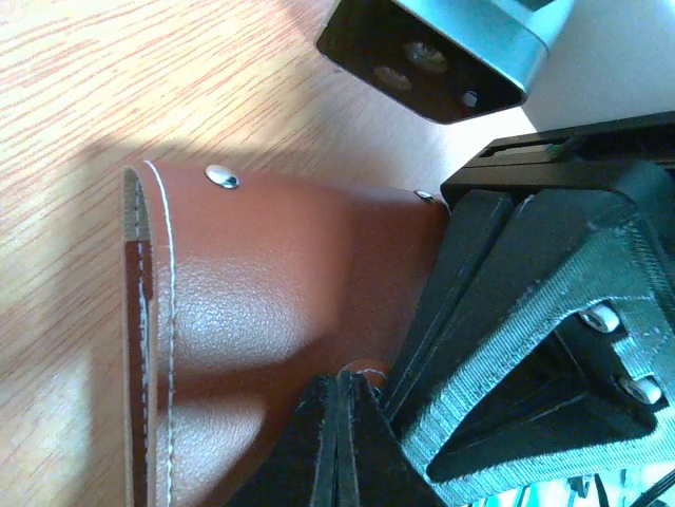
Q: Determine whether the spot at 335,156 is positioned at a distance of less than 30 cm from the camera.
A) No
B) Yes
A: B)
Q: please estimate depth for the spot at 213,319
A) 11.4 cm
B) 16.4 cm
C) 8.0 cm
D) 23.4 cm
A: C)
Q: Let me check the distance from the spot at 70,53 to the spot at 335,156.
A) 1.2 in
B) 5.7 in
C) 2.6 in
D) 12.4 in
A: C)
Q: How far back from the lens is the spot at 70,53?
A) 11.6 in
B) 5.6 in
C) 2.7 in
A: C)
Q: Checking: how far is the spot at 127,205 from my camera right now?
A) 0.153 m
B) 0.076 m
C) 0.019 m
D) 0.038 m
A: B)
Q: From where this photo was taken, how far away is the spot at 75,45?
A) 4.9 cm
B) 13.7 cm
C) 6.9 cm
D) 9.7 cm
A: C)
